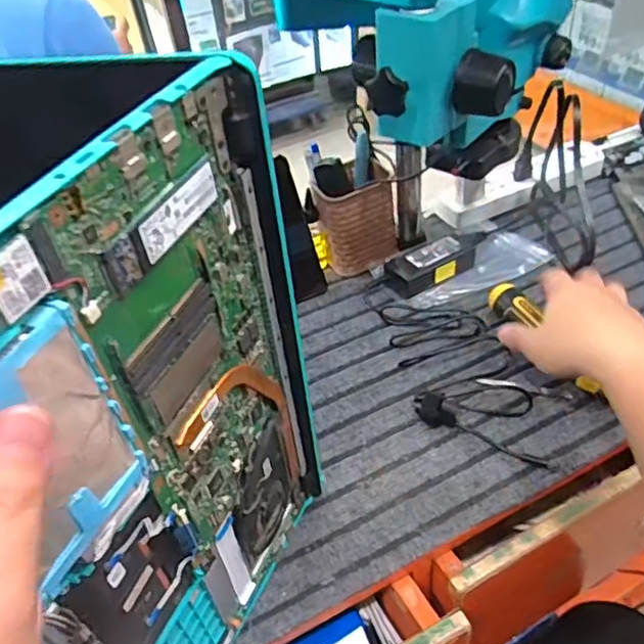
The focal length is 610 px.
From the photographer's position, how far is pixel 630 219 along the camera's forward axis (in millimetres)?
808

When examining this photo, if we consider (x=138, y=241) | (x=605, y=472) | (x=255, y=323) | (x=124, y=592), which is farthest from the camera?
(x=605, y=472)

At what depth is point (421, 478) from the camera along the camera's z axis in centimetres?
53.6

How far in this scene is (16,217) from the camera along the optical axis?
21.6cm

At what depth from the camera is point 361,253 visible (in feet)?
2.498

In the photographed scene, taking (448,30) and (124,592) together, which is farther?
(448,30)

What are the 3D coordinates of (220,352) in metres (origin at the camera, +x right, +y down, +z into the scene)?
(-0.055, 0.019, 0.346)

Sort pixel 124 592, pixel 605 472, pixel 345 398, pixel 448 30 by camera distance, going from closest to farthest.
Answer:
pixel 124 592 → pixel 448 30 → pixel 345 398 → pixel 605 472

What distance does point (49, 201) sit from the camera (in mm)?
226

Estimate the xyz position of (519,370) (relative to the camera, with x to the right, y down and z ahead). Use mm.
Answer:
(207, 53, 623)

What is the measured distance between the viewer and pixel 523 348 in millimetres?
527

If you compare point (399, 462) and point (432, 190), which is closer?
point (399, 462)

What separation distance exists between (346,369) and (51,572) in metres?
0.437

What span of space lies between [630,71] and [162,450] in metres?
2.250

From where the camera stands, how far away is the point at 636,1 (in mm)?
948

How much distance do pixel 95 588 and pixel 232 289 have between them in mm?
167

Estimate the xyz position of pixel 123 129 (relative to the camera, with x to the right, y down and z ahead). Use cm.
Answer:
(-7.5, -7.0, 25.8)

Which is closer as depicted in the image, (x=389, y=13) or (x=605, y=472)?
(x=389, y=13)

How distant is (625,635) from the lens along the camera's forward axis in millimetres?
571

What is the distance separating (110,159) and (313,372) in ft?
1.414

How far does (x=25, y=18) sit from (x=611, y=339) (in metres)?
0.868

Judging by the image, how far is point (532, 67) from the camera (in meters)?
0.676

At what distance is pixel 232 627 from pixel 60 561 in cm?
22.6
